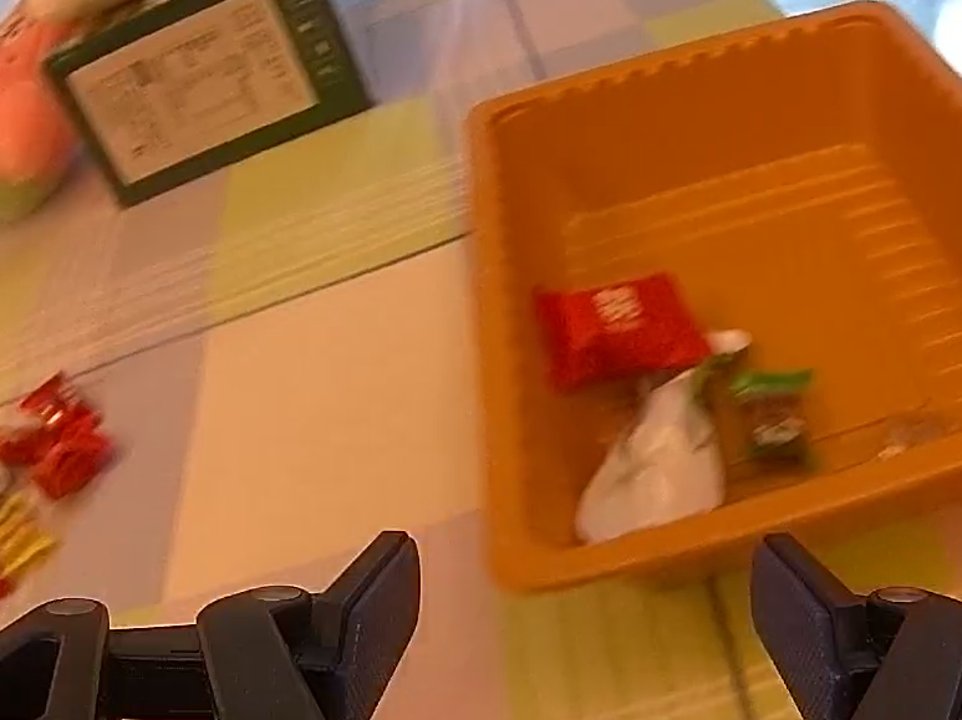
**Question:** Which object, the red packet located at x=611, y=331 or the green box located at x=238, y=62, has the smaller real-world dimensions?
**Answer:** The red packet

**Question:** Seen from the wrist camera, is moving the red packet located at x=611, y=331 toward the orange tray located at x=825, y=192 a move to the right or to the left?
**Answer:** Right

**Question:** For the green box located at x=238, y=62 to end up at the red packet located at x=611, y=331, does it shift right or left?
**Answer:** Right

